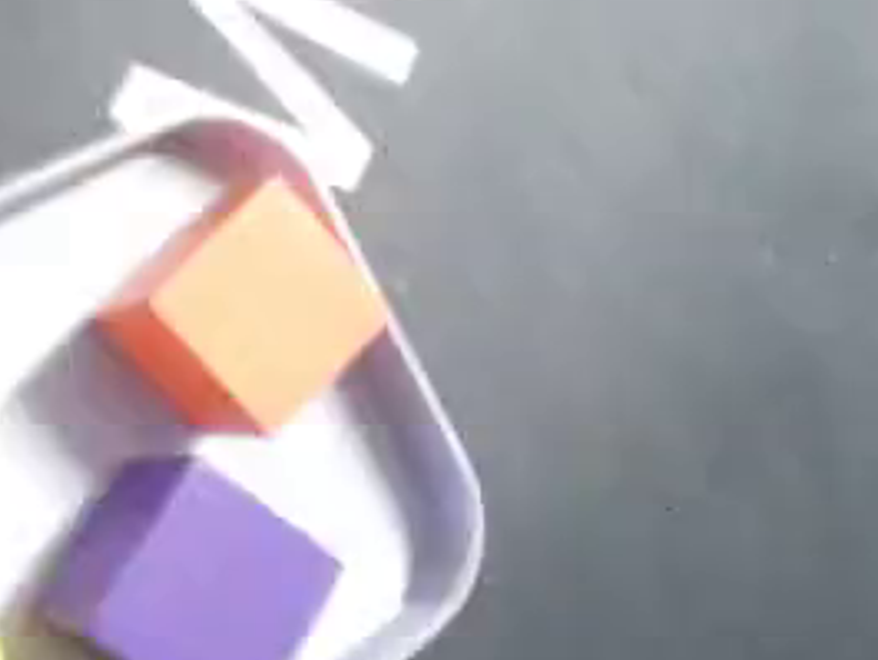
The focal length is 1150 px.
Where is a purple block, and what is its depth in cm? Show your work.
Position in the image: (197, 585)
Opposite edges: (86, 514), (293, 651)
Apparent span = √((293 − 86)² + (651 − 514)²) = 248 px
Physical span ≈ 3.1 cm
Depth = focal length × physical span ÷ apparent span = 1150 × 3.1 ÷ 248 = 14.4 cm
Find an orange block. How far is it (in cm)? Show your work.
Position in the image: (256, 303)
Opposite edges: (166, 393), (334, 233)
Apparent span = √((334 − 166)² + (393 − 233)²) = 232 px
Physical span ≈ 3.0 cm
Depth = focal length × physical span ÷ apparent span = 1150 × 3.0 ÷ 232 = 14.9 cm
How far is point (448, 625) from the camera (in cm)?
17.5
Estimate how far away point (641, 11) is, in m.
0.200
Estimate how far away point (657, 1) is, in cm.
20.2
